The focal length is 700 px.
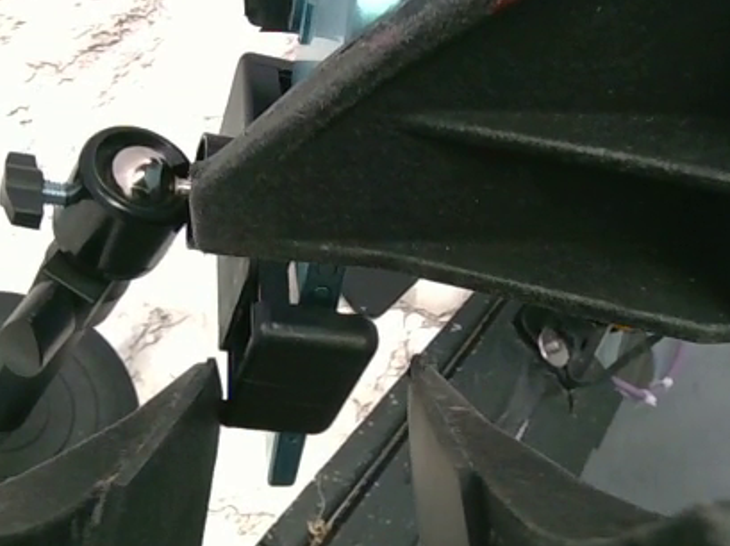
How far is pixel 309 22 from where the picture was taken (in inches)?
4.95

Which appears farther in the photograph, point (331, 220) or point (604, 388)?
point (604, 388)

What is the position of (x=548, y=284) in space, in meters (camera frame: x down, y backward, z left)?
(0.002, -0.099, -0.026)

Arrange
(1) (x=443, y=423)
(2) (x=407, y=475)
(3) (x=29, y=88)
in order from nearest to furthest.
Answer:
(1) (x=443, y=423) → (3) (x=29, y=88) → (2) (x=407, y=475)

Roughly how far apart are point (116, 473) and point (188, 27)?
0.382 metres

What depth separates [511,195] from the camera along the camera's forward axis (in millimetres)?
96

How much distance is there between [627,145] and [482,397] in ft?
1.283

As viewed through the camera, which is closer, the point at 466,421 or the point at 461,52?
the point at 461,52

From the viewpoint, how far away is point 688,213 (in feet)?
0.317

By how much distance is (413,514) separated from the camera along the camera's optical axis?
1.288ft

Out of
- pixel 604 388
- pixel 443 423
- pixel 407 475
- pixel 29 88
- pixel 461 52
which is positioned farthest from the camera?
pixel 604 388

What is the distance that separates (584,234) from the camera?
10.1cm

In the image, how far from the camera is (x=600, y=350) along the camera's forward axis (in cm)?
54.7

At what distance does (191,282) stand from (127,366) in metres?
0.057

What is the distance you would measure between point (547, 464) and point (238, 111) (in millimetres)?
106

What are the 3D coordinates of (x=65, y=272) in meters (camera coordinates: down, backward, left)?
(0.000, -0.158, 0.069)

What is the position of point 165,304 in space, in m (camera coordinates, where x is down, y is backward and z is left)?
(0.016, -0.344, 0.099)

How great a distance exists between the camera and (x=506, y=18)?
7.9 centimetres

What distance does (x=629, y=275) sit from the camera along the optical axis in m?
0.100

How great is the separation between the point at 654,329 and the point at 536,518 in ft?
0.132

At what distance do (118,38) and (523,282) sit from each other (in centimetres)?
35.3

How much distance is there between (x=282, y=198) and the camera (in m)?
0.096

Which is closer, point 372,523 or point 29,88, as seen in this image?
point 29,88
